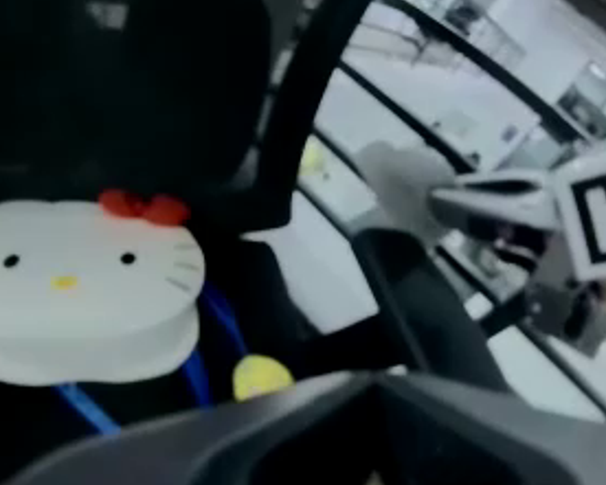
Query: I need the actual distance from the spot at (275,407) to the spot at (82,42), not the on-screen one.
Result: Roughly 31.2 cm.
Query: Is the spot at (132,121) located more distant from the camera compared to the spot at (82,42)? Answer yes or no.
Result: Yes.
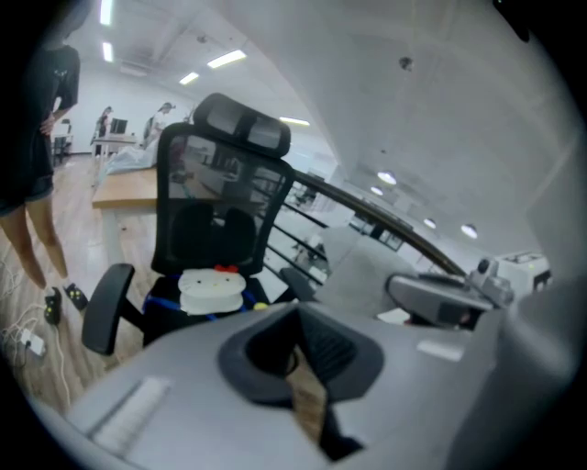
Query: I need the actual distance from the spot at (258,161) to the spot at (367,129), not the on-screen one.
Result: Roughly 399.2 cm.
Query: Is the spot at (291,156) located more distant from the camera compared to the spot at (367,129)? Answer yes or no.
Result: Yes.
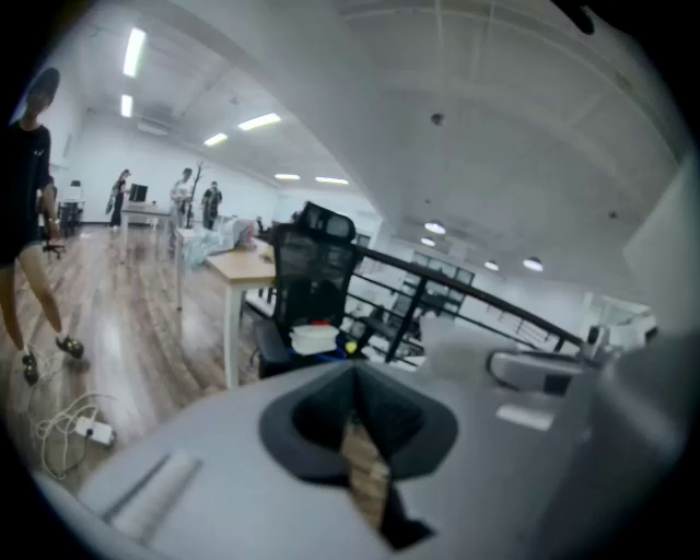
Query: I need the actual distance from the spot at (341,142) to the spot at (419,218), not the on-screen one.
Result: Roughly 449.0 cm.
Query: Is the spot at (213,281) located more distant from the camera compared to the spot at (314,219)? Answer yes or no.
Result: Yes.
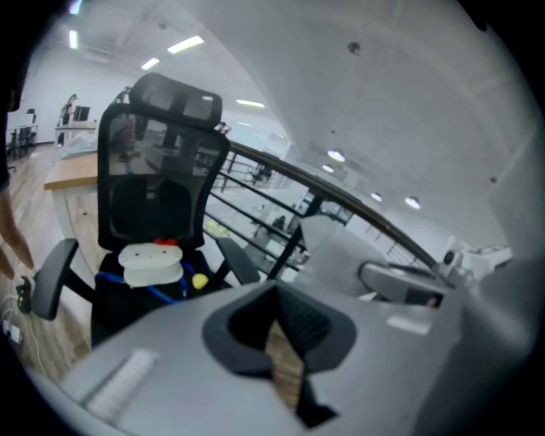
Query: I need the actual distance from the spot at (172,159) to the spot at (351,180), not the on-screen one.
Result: Roughly 678.7 cm.
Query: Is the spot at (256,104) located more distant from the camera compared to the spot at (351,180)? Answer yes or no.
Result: No.
